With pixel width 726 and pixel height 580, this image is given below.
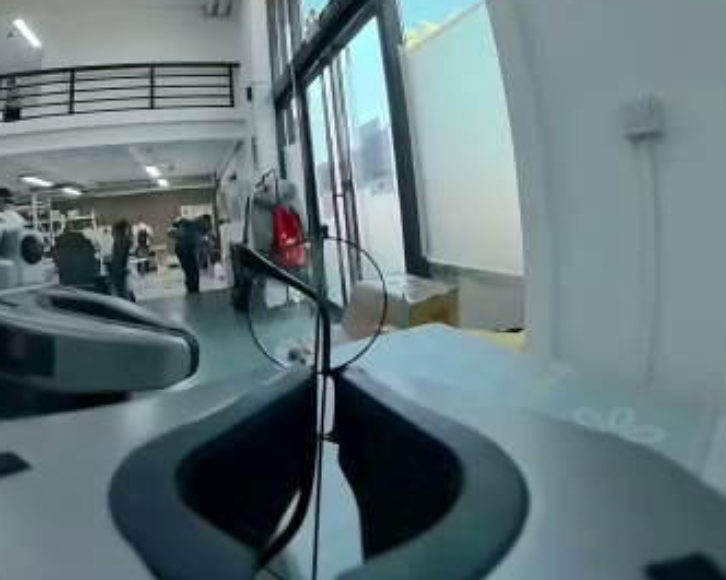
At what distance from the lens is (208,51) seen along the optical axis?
12.540 feet

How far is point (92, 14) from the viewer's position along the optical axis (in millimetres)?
2815

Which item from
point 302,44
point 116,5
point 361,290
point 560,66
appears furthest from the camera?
point 116,5

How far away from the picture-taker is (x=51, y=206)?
3703 mm

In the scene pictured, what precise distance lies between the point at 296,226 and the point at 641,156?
2.881 m

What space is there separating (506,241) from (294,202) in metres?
2.305

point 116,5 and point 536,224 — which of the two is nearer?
point 536,224

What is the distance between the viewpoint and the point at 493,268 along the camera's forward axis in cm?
158.3

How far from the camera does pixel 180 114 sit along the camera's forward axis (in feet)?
12.868

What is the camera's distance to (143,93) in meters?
3.599

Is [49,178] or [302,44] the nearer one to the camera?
[302,44]

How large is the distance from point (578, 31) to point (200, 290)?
16.936 ft

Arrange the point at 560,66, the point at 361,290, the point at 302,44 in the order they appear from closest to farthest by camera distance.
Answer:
1. the point at 560,66
2. the point at 361,290
3. the point at 302,44

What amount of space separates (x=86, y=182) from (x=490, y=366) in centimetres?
576.0

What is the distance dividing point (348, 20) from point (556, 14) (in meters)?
1.936

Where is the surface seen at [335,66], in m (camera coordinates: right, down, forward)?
(-0.208, -1.841, 2.321)

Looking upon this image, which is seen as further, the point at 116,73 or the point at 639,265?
the point at 116,73

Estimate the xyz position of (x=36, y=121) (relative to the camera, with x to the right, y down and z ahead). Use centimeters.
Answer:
(-464.1, -209.7, 296.0)

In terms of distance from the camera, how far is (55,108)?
308.1 cm

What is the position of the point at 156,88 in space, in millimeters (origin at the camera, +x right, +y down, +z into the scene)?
(-3048, -2820, 3668)

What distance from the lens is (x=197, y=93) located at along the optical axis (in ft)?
12.999

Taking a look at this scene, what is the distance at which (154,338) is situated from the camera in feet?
0.430

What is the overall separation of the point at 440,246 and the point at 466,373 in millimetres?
1264
